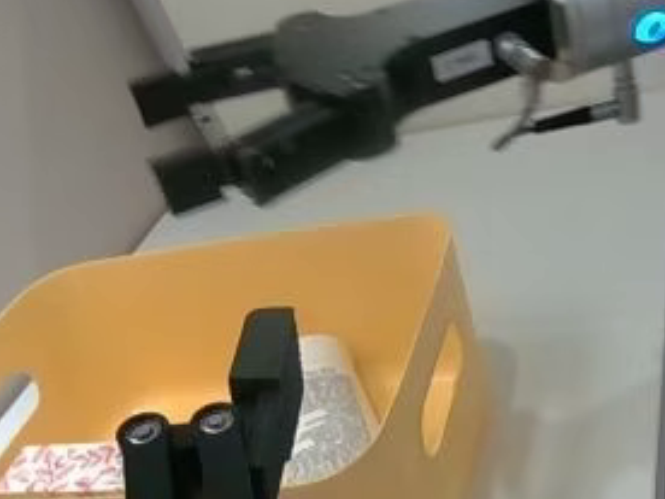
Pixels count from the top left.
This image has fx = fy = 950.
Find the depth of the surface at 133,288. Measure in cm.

It's 55.8 centimetres away.

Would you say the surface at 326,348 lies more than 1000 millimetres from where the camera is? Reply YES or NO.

NO

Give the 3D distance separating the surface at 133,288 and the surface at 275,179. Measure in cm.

Close to 27.6 centimetres.

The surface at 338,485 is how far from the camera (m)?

Depth: 0.416 metres.

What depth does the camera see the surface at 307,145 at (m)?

0.303 metres from the camera.

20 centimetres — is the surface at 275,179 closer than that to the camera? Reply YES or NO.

NO

